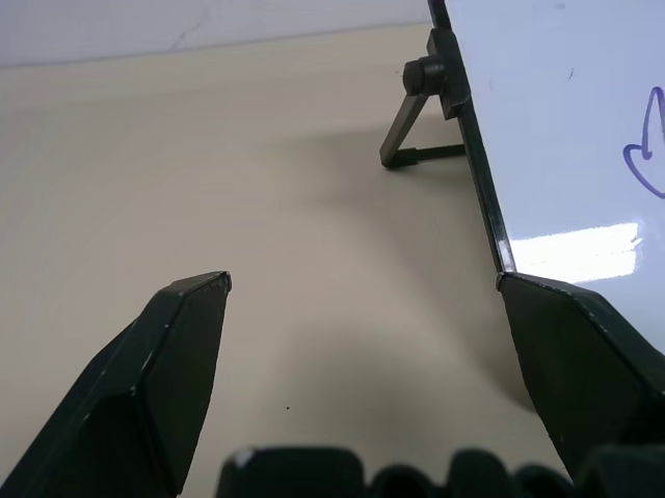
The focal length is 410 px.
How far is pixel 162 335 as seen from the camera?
0.218 feet

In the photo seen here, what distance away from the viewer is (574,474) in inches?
2.89

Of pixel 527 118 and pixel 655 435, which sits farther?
pixel 527 118

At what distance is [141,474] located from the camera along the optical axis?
64 mm

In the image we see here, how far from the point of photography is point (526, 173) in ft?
0.488

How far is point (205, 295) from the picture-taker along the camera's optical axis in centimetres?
8.6

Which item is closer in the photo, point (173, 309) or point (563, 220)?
point (173, 309)

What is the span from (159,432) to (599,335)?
0.240 feet

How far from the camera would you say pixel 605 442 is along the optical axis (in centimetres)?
6.6

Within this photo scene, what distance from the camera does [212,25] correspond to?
388 millimetres

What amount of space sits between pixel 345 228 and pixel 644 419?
0.613 feet

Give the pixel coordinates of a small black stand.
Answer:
(410,144)

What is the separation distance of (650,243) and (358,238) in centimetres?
13.4

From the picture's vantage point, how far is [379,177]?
25.6 cm

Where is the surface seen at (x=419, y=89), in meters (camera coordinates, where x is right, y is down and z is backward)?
(0.034, -0.064, -0.161)

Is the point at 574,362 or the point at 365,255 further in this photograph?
the point at 365,255

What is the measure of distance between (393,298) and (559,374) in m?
0.133

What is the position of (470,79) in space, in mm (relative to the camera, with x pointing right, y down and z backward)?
(54, -67, -158)
